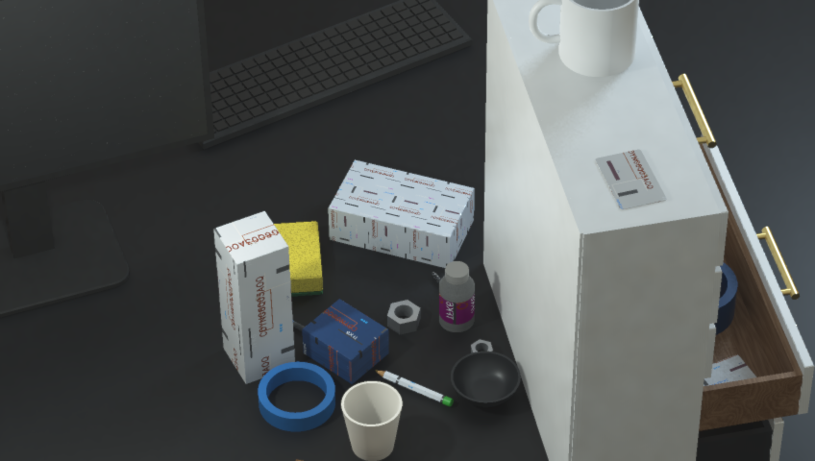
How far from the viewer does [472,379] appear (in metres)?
3.346

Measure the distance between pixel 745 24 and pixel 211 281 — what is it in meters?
0.908

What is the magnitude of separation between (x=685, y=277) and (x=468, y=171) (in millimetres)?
727

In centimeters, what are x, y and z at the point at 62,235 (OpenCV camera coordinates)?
(-45.8, 0.7, 353.1)

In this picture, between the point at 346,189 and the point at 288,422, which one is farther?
the point at 346,189

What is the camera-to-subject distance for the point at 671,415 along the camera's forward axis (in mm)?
3110

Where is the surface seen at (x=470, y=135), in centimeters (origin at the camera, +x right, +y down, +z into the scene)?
(8.7, -13.1, 368.0)

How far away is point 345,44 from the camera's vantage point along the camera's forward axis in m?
3.796

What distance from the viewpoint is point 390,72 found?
148.14 inches

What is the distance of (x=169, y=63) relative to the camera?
3.357m

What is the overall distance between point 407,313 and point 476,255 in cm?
14.3

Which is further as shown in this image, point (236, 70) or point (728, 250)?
point (236, 70)

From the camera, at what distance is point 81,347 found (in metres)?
3.398

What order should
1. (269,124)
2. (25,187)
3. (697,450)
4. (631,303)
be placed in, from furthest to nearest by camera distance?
(269,124)
(25,187)
(697,450)
(631,303)

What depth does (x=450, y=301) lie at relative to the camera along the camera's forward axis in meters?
3.373

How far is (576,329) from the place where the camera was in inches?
117.18

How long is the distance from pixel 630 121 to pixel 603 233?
0.183 metres
